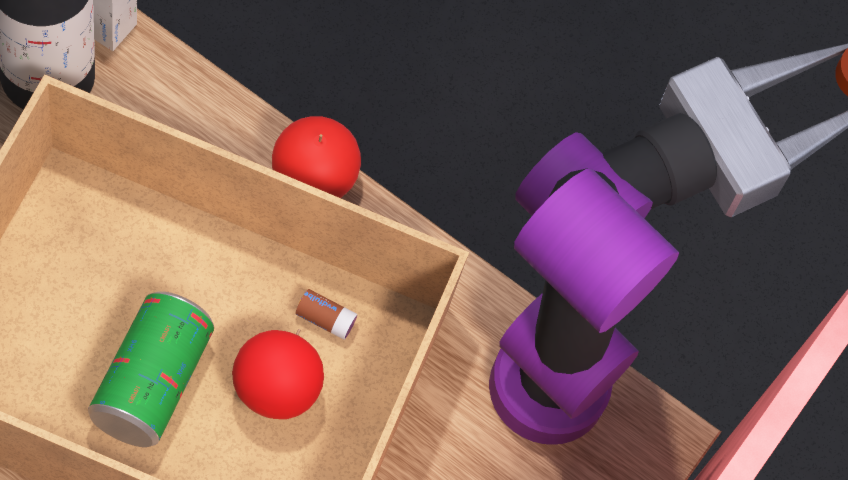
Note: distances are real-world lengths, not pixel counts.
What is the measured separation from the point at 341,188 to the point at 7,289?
31.0 cm

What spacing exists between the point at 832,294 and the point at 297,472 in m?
1.382

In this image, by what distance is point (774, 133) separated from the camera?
2964 mm

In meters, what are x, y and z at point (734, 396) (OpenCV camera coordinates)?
(0.443, 0.223, 2.761)

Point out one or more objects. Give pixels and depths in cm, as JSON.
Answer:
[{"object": "can", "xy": [151, 369], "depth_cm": 163.0}]

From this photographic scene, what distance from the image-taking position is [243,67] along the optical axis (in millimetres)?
2886

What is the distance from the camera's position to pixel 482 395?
5.694 ft

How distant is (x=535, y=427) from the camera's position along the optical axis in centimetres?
169.4

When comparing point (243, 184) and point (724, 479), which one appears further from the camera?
point (243, 184)

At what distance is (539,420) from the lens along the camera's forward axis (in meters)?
1.695

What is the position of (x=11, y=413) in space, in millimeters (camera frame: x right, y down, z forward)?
(-355, 149, 1665)

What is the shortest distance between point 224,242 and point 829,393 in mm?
1294

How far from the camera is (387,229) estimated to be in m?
1.668

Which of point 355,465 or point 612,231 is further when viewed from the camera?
point 355,465

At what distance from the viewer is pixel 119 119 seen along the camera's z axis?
168.4 centimetres

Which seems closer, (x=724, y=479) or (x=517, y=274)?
(x=724, y=479)

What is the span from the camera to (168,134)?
167.3 centimetres

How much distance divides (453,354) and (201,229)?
25.7 cm
